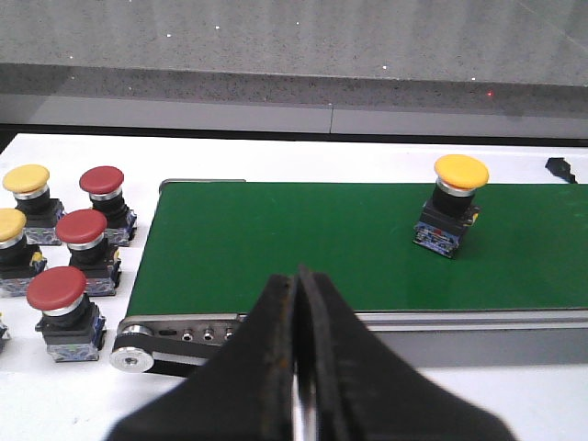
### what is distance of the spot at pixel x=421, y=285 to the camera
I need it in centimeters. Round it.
That's 34 cm.

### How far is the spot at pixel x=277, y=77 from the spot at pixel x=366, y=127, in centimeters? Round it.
About 14 cm.

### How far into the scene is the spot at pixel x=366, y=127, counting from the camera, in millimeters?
The spot at pixel x=366, y=127 sits about 610 mm away.

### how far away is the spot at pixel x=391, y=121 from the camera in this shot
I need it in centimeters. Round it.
Depth: 60 cm.

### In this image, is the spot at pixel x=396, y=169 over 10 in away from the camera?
Yes.

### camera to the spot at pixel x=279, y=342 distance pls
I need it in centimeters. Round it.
Somewhere near 8 cm.

